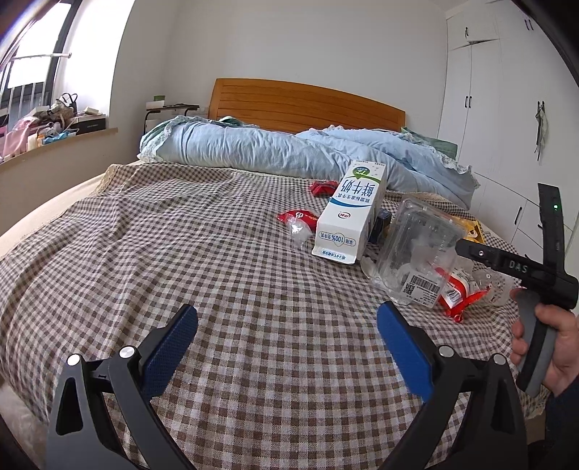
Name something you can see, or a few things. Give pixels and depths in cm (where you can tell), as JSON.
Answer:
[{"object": "cluttered window ledge", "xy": [54, 126]}, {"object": "checked bedspread", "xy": [180, 253], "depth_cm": 26.6}, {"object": "wooden headboard", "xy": [307, 104], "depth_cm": 162.9}, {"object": "clear plastic clamshell box", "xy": [416, 253]}, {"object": "white milk carton", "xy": [351, 213], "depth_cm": 32.5}, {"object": "rumpled blue duvet", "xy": [289, 152], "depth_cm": 73.4}]

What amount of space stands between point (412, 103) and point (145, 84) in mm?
2425

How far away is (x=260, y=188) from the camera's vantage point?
599mm

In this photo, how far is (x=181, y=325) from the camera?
0.291ft

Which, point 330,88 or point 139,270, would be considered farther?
point 330,88

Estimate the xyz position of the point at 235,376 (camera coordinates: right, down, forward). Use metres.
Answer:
(-0.039, 0.101, 0.144)

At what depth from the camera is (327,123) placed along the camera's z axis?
169.6cm

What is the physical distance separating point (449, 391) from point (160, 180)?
0.661 meters

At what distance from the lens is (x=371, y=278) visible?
30.8 cm

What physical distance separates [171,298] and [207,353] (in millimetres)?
72

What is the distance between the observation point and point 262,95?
62.62 inches

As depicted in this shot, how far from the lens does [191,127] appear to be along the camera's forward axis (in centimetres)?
77.1

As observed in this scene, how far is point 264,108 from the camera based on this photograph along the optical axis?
1.637 m

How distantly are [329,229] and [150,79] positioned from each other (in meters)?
2.066

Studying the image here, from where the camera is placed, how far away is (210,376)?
0.140 m

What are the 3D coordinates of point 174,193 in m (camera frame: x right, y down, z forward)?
(-0.256, -0.113, 0.455)

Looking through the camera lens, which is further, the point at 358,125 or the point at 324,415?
the point at 358,125

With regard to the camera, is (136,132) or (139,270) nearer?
(139,270)
